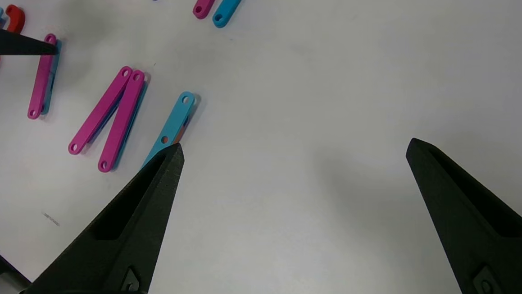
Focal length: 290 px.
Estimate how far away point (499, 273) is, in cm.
7.2
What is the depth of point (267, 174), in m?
0.291
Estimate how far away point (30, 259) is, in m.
0.359
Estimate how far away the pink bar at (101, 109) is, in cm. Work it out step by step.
True size ~ 13.0 cm
Edges: (71, 153), (130, 68)
Size in pixels = sqrt((130 - 71)**2 + (153 - 68)**2) = 103 px
Distance from the camera = focal length * true size / size in pixels = 290 * 13.0 / 103 = 36.6 cm
